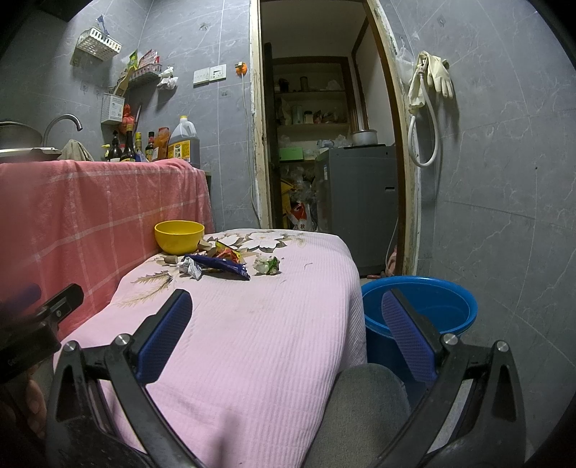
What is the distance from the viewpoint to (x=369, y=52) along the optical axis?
130.4cm

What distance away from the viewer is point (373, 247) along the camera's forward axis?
1.329m

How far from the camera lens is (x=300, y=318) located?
0.249 meters

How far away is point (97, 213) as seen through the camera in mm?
309

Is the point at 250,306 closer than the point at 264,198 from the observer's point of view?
Yes

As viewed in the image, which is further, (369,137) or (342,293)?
(369,137)

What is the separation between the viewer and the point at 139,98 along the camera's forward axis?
85.8 centimetres

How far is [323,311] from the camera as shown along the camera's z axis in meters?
0.259

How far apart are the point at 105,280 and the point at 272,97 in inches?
72.06

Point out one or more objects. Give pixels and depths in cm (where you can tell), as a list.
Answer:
- pink checked cloth (90, 216)
- oil jug (184, 144): 75.7 cm
- yellow bowl (179, 237): 47.9 cm
- orange-yellow wrapper (228, 253): 37.1 cm
- doorway (324, 144)
- pink-covered table (259, 324): 23.8 cm

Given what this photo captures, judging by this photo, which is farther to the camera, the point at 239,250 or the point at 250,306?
the point at 239,250

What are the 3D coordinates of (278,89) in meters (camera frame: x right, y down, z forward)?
(-0.059, -1.456, 1.974)

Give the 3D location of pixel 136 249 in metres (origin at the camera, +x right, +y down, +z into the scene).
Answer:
(-0.348, 0.048, 0.441)

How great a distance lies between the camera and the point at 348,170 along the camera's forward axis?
1.240 m

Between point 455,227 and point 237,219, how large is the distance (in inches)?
37.74

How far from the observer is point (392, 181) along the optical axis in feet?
4.106

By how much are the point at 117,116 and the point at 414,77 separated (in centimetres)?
137.9

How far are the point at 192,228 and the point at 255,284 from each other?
0.354 meters
